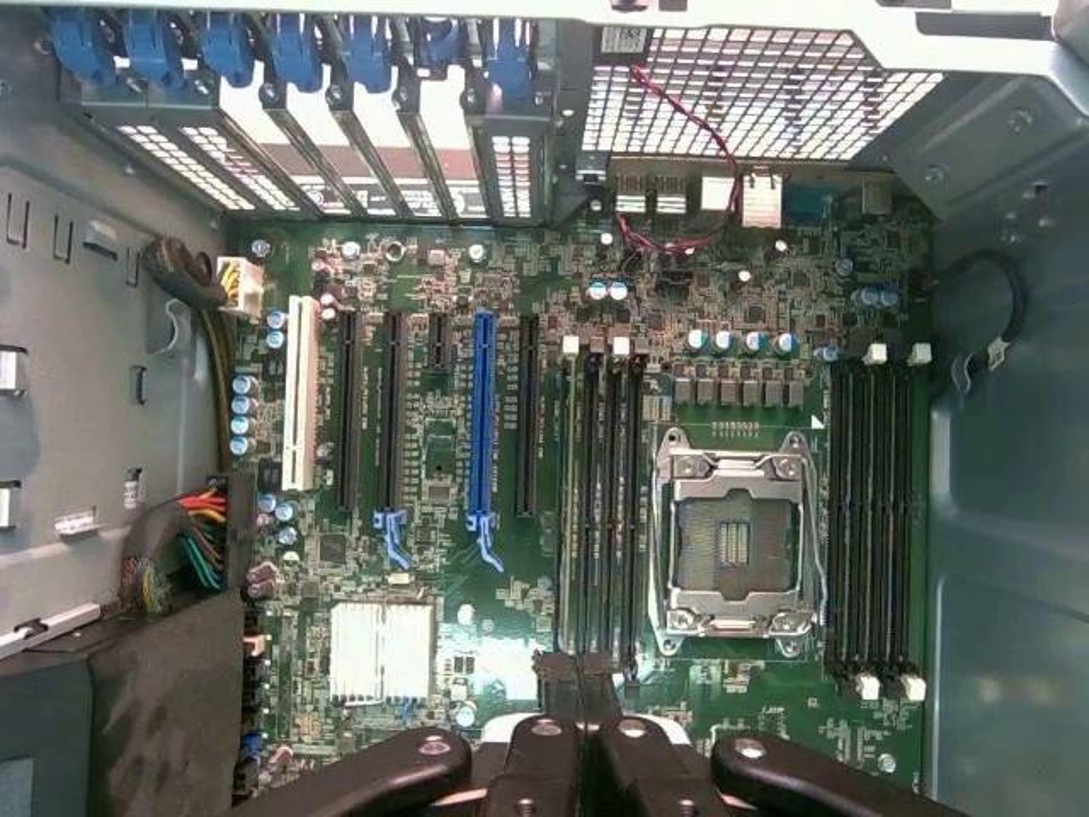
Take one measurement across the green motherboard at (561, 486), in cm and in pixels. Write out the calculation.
Physical span ≈ 26.1 cm
Edges: (258, 485), (828, 488)
Apparent span = √((828 - 258)² + (488 - 485)²) = 570 px
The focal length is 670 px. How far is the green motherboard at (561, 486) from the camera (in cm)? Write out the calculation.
Depth = focal length · physical span / apparent span = 670 · 26.1 / 570 = 30.7 cm
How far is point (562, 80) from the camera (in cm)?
21.5
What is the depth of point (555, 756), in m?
0.097
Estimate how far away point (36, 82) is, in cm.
19.3
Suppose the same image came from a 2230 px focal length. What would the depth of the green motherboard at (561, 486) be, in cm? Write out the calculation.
Depth = focal length · physical span / apparent span = 2230 · 26.1 / 570 = 102.1 cm
